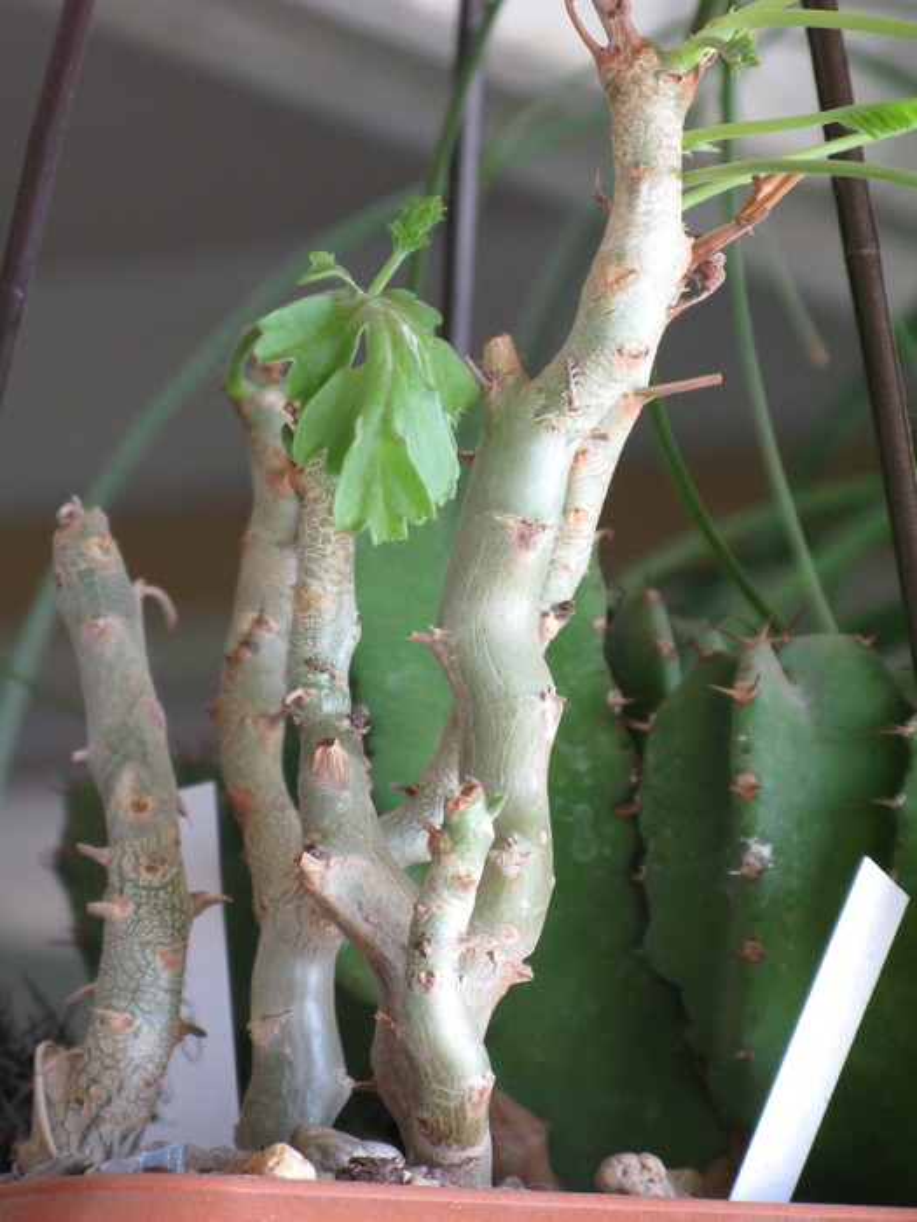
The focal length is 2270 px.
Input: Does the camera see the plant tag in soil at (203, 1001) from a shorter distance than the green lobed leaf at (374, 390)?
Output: no
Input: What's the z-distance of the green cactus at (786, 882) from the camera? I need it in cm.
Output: Maybe 41.5 centimetres.
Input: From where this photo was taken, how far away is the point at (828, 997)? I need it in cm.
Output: Close to 38.4 centimetres.
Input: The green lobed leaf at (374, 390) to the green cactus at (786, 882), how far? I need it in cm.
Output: Close to 12.7 centimetres.
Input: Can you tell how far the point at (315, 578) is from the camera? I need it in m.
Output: Somewhere near 0.377 metres.
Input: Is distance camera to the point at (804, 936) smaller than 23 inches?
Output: yes
